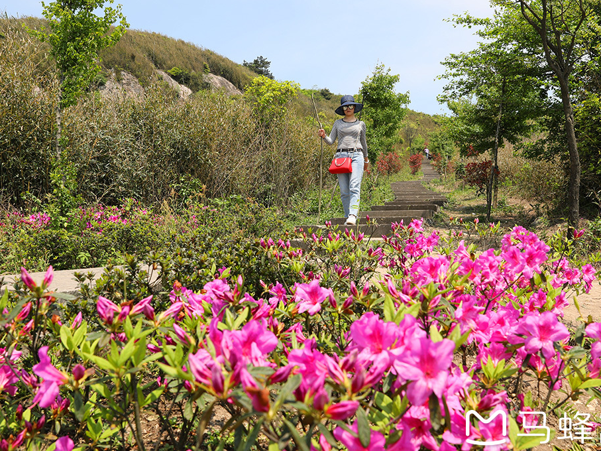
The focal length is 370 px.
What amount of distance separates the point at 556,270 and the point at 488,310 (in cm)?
99

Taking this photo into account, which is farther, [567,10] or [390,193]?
[390,193]

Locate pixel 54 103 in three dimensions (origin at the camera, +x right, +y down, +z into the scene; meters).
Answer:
(-3.94, -1.96, 6.00)

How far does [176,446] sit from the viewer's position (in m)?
1.03

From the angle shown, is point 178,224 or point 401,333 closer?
point 401,333

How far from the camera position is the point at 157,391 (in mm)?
905

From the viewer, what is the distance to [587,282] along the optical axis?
219cm

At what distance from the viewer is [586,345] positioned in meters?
2.41

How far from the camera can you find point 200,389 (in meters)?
0.78

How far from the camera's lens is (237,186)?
23.9ft

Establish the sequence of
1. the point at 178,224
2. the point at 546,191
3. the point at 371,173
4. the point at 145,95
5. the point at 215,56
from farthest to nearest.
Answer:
the point at 215,56, the point at 371,173, the point at 546,191, the point at 145,95, the point at 178,224

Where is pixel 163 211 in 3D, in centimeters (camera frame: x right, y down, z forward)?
(-204, -21, 561)

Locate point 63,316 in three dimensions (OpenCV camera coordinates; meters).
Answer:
(-1.17, 0.45, 1.87)

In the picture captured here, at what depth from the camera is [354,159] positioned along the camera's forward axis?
5.45 meters

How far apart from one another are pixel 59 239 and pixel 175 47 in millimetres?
38113

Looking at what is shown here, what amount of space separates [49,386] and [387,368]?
735mm

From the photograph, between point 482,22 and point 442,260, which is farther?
point 482,22

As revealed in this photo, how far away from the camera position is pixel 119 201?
21.0ft

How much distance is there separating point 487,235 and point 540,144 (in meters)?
5.95

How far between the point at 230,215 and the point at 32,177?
3381 millimetres

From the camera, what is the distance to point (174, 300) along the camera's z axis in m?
1.44

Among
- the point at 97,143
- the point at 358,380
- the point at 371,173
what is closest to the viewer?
the point at 358,380

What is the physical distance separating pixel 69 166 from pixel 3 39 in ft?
11.0
